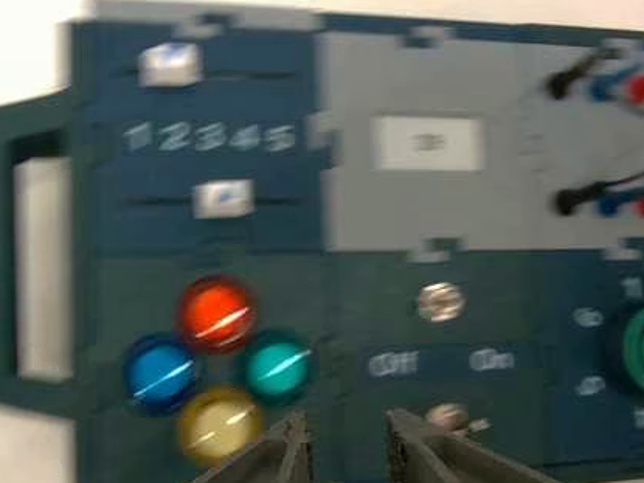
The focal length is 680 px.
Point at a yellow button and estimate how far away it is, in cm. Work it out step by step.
Position in the image: (222, 415)
Edge pixels: (180, 448), (251, 401)
Size in the image = sqrt((251 - 180)**2 + (448 - 401)**2) = 85 px
Real size ~ 3.4 cm
Distance = focal length * real size / size in the image = 680 * 3.4 / 85 = 27.2 cm
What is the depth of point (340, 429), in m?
0.29
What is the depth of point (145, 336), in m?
0.28
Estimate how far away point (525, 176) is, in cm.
31.8
